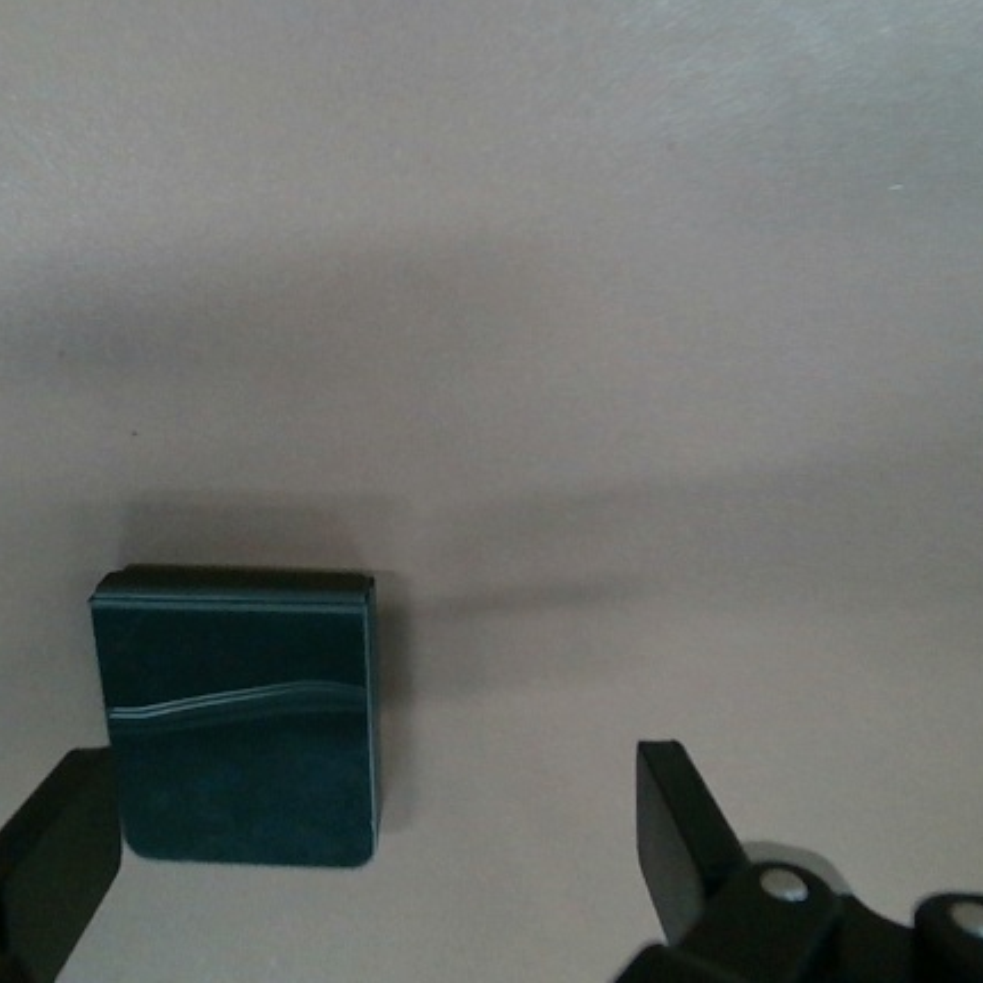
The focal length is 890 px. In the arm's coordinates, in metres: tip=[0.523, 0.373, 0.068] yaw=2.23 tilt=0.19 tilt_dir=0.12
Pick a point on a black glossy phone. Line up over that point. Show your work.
Black glossy phone: at (240, 715)
Where the gripper would land: (417, 598)
Error right in the image ≈ -0.043 m
Error up in the image ≈ -0.024 m
Image right, in the arm's axes = (cos(yaw), sin(yaw)) = (cos(2.23), sin(2.23)) = (-0.612, 0.790)
Image up, in the arm's axes = (-sin(yaw), cos(yaw)) = (-0.790, -0.612)
Move = error right × image right + error up × image up = -0.043 × (-0.612, 0.790) + (-0.024) × (-0.790, -0.612) = (0.045, -0.019) m
Target = tip + move = (0.523, 0.373) + (0.045, -0.019) = (0.568, 0.354) m
Distance to move = √(0.045² + (-0.019)²) = 0.049 m
Lined up to begin with (within 0.02 m)? 0.049 ≥ 0.02, so no
